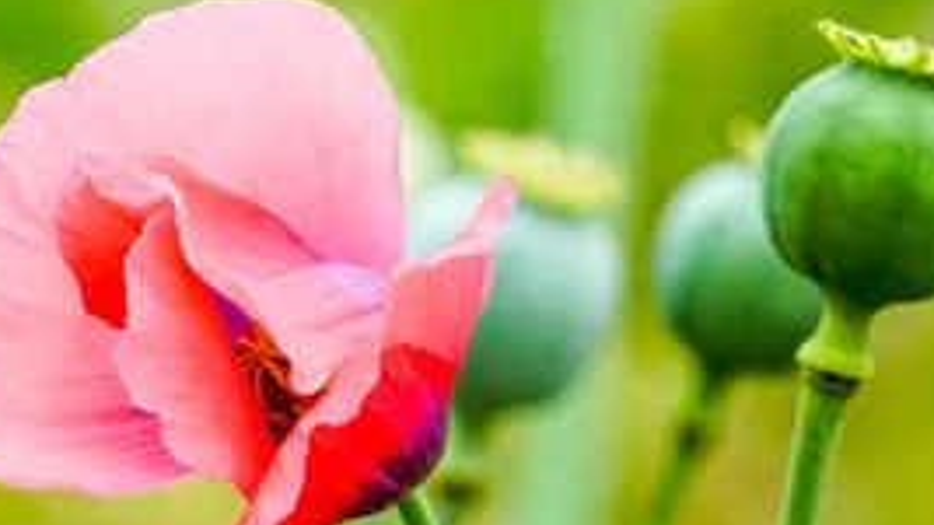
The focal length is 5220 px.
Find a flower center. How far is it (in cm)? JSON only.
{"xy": [264, 372], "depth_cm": 72.2}
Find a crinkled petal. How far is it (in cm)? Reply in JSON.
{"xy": [155, 106], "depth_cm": 71.9}
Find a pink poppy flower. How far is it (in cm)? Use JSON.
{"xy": [194, 295], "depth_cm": 70.4}
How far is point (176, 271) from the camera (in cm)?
70.0
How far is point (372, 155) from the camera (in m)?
0.726
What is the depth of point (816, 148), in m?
0.734
